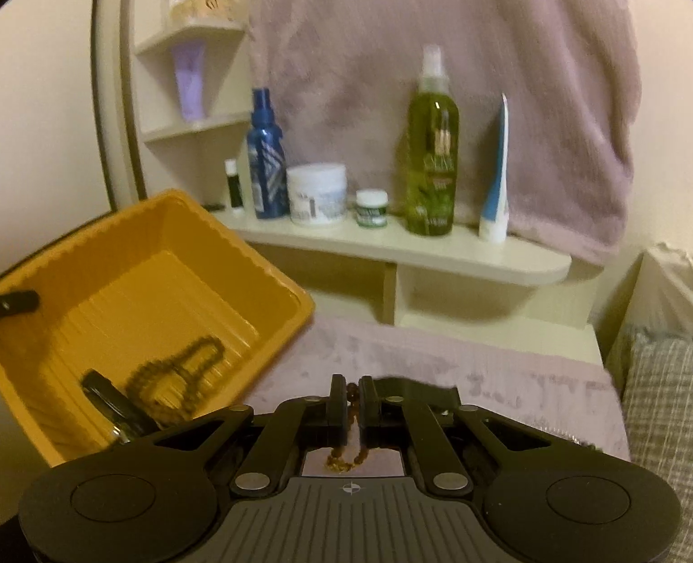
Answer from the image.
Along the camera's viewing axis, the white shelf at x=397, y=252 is 11.9 inches out.
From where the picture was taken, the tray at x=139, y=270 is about 12.5 inches away.
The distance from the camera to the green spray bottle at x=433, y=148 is 10.9 inches.
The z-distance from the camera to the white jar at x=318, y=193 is 13.2 inches.
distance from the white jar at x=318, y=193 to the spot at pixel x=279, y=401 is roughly 8.0 inches
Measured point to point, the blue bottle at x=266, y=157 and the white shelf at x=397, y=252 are 7.1 inches apart.
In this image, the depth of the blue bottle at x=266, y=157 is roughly 13.7 inches.
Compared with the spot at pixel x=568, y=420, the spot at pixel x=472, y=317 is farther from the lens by 6.0 inches.
